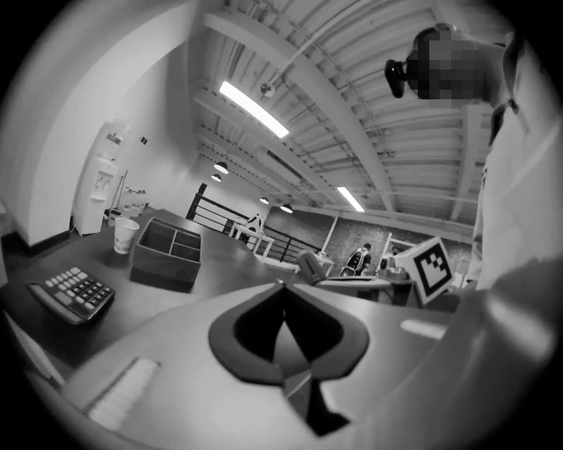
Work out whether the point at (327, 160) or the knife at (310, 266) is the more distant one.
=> The point at (327, 160).
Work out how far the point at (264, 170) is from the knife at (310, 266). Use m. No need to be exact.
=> Around 4.2 m.
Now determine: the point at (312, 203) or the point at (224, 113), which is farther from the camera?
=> The point at (312, 203).
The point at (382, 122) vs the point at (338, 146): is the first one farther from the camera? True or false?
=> False.
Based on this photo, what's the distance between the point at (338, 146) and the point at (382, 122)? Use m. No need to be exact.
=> Around 0.9 m.
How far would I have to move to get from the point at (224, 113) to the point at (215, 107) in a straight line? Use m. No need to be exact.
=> Around 0.2 m.
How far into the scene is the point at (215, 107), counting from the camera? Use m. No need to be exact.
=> Around 1.8 m.
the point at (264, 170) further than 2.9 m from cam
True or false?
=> True.
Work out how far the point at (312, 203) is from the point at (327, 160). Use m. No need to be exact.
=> Around 2.2 m.
